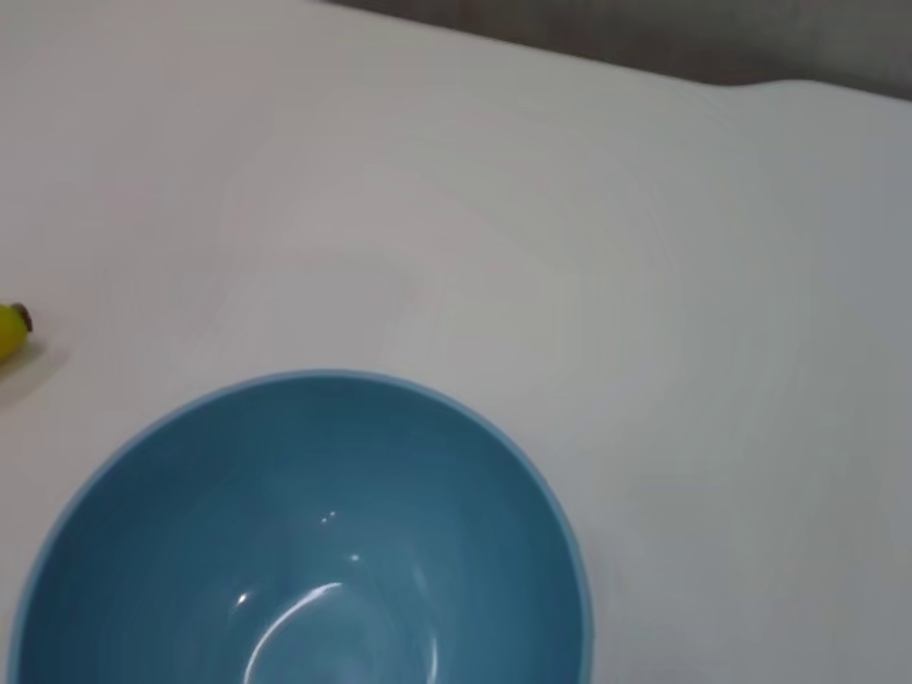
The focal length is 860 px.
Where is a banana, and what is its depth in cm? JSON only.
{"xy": [14, 317], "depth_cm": 34.0}
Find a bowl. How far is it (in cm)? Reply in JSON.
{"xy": [311, 527], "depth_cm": 29.8}
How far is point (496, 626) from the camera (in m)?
0.276
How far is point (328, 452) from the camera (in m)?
0.292
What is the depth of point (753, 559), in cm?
30.5
